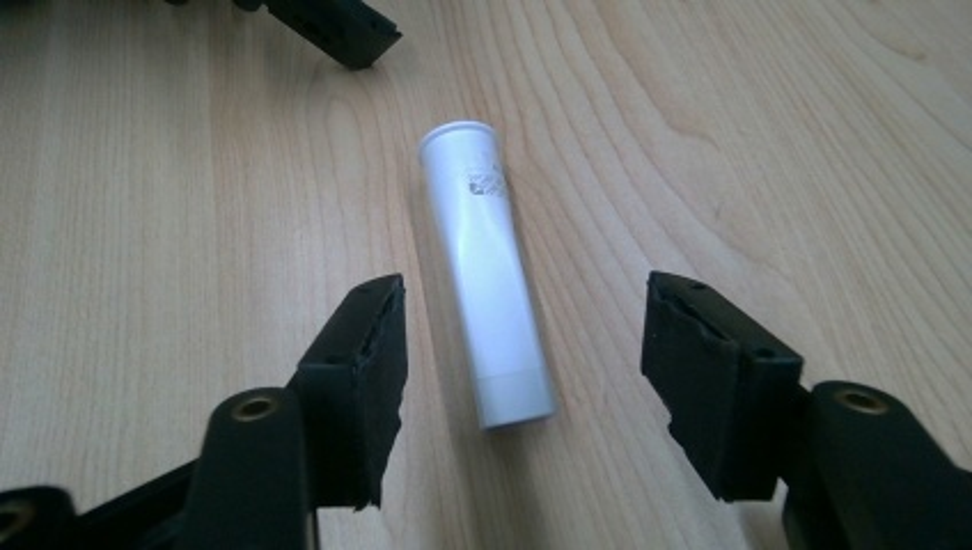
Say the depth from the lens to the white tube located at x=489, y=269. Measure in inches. 5.3
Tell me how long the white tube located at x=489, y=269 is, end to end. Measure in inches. 3.5
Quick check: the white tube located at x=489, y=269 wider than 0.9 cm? Yes.
